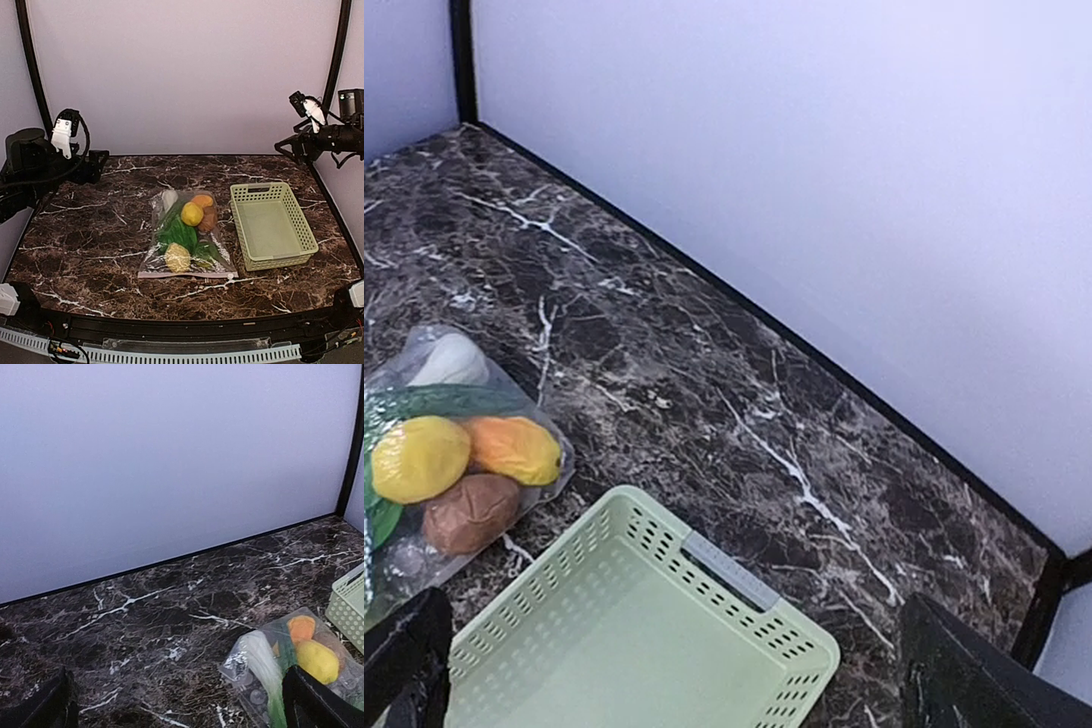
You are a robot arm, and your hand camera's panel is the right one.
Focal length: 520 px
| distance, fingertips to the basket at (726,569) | 268mm |
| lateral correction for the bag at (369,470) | left |
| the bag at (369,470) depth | 347mm |
